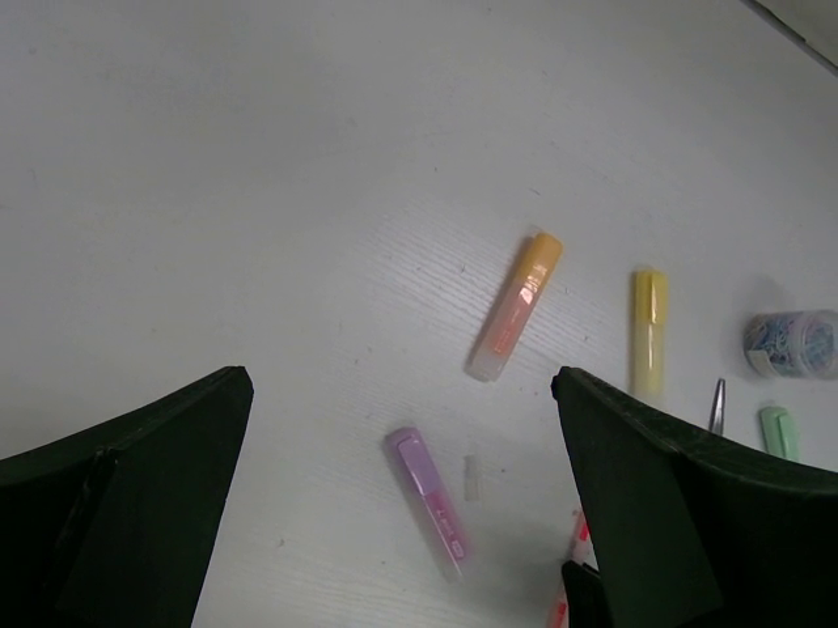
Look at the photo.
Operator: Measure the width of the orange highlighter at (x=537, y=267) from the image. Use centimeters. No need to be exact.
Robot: 2 cm, roughly.
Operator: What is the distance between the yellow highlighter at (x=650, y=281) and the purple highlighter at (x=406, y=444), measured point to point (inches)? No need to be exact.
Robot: Just about 9 in.
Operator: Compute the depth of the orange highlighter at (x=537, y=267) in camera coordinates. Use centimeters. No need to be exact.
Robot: I'd say 38 cm.
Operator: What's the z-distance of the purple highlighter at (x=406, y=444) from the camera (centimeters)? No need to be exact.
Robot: Depth: 35 cm.
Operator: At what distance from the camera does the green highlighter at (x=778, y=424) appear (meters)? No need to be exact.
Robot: Roughly 0.44 m.
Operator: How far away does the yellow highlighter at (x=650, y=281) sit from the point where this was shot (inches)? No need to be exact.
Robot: Somewhere near 16 in.
